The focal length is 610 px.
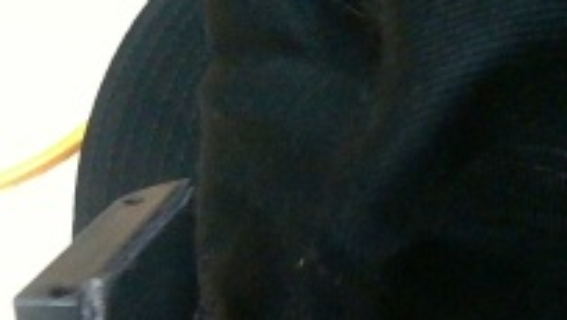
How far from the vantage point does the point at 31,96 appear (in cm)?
22.0

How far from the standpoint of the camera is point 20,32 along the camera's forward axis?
22.8 cm

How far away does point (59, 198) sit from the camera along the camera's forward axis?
20.7cm

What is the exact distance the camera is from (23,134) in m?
0.215

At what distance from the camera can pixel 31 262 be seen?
200mm

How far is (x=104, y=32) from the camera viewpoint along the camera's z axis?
0.746ft

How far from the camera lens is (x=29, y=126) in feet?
0.710
